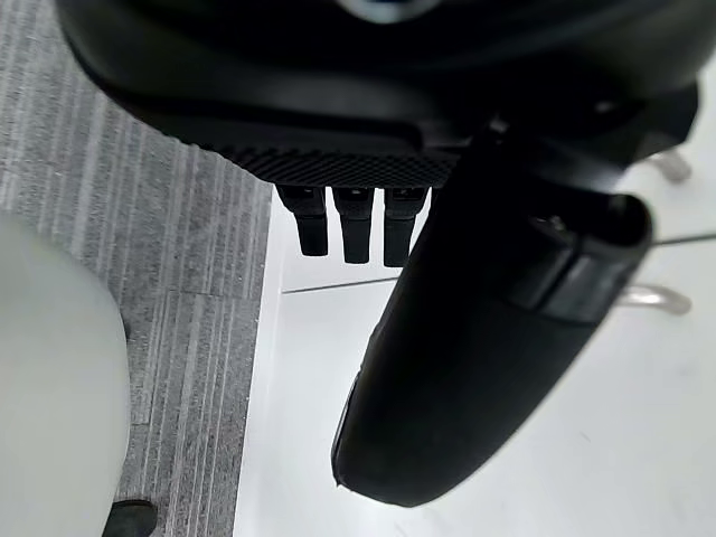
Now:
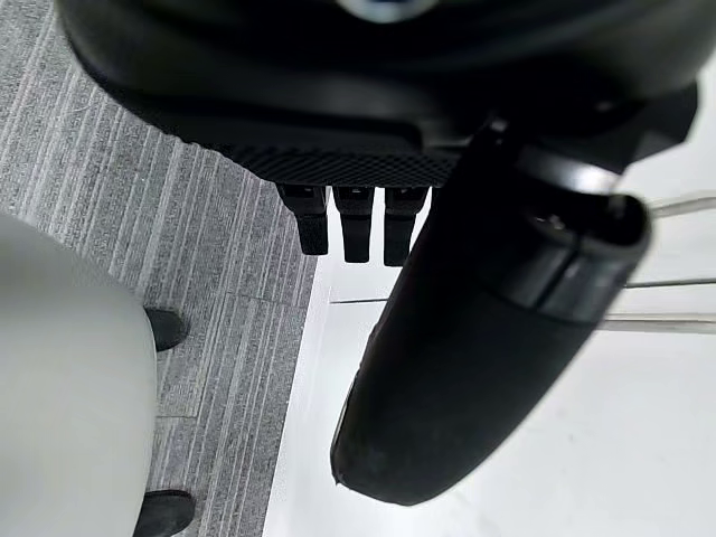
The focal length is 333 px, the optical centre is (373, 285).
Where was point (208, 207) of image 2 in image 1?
[137, 199]
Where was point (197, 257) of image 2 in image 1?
[130, 255]
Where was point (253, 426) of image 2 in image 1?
[212, 427]
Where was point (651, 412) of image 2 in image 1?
[576, 389]
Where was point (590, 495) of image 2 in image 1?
[522, 476]
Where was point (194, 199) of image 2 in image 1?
[119, 191]
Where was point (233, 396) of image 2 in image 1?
[187, 398]
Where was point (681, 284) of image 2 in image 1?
hidden
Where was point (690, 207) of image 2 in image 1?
hidden
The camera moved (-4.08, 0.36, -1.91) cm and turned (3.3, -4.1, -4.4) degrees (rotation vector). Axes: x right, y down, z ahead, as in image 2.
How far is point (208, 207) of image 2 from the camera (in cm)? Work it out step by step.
Match in image 1: (137, 199)
Lens distortion: small
Corrected for the turn = (137, 199) rotated by (-3.3, 4.1, 4.4) degrees = (180, 207)
Shift in x = 180 - 208 = -28 px
Pixels from centre = 180 - 373 = -193 px
Depth = (focal length * move right - pixels from centre * move ahead) / shift = (333 * (-4.08) - (-193) * (-1.91)) / (-28) = (-1358.64 - 368.63) / (-28) = -1727.27 / (-28) = 61.7 cm
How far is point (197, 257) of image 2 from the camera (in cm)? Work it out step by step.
Match in image 1: (130, 255)
Lens distortion: small
Corrected for the turn = (130, 255) rotated by (-3.3, 4.1, 4.4) degrees = (168, 259)
Shift in x = 168 - 197 = -29 px
Pixels from centre = 168 - 373 = -205 px
Depth = (focal length * move right - pixels from centre * move ahead) / shift = (333 * (-4.08) - (-205) * (-1.91)) / (-29) = (-1358.64 - 391.55) / (-29) = -1750.19 / (-29) = 60.4 cm
